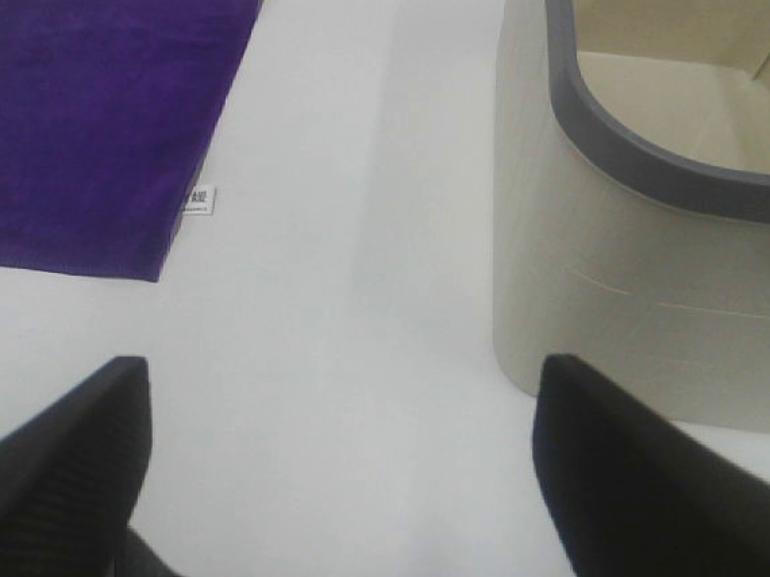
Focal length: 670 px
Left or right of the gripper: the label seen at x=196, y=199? Left, no doubt.
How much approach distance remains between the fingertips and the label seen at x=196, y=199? Estimated 35.1 centimetres.
